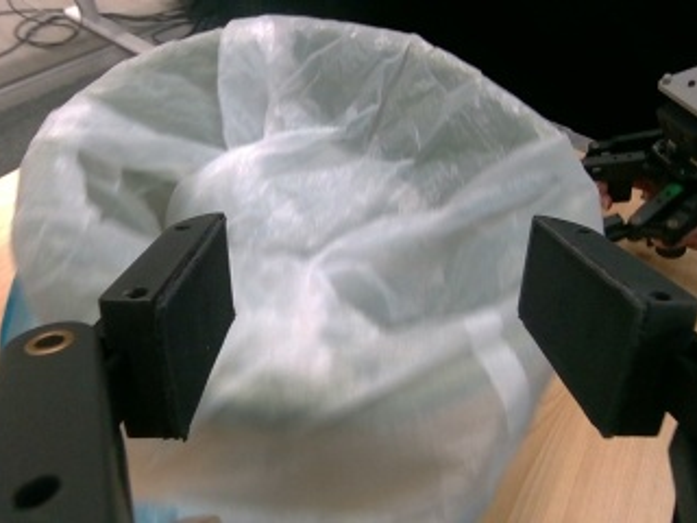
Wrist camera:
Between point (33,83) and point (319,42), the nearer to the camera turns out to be point (319,42).
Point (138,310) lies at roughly 7.2 centimetres from the camera.
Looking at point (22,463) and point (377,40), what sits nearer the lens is point (22,463).
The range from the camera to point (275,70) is 24.1 centimetres.
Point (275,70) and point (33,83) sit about 173.1 centimetres from each other.
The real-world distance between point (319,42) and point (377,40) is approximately 3.0 centimetres.
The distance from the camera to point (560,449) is 32.5 centimetres.
